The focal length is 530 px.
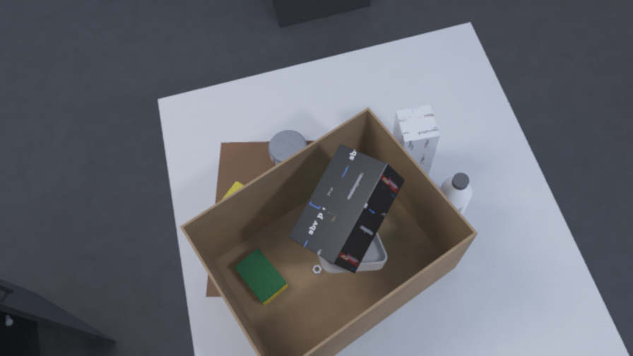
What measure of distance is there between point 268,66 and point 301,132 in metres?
1.164

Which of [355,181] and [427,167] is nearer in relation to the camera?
[355,181]

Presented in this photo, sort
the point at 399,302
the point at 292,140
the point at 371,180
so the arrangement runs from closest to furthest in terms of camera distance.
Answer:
the point at 371,180 → the point at 399,302 → the point at 292,140

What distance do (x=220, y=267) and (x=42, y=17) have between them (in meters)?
2.019

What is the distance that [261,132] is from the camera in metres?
1.231

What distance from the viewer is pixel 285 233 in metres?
1.123

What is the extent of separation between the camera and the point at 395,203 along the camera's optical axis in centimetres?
113.4

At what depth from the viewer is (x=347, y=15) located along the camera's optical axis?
2393 millimetres

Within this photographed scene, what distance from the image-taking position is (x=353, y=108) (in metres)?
1.240

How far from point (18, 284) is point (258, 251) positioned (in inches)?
53.55

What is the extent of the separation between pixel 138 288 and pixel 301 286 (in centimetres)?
108.3

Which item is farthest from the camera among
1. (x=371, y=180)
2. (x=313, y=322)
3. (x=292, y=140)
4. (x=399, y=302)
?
(x=292, y=140)

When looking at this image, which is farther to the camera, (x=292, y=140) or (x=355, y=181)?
(x=292, y=140)

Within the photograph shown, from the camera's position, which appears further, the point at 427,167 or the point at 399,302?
the point at 427,167

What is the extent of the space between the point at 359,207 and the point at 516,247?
423 millimetres

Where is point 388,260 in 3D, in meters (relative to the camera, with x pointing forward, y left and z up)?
(1.084, -0.146, -0.167)

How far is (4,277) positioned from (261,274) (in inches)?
56.10

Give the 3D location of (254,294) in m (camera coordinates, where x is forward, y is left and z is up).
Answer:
(1.074, 0.124, -0.235)

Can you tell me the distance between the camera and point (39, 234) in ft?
6.752

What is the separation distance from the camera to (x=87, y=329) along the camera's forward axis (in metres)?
1.739

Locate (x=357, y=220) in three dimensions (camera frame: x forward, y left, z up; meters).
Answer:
(0.840, -0.064, -0.067)

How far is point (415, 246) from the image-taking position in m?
1.092

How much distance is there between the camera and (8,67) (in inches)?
94.63
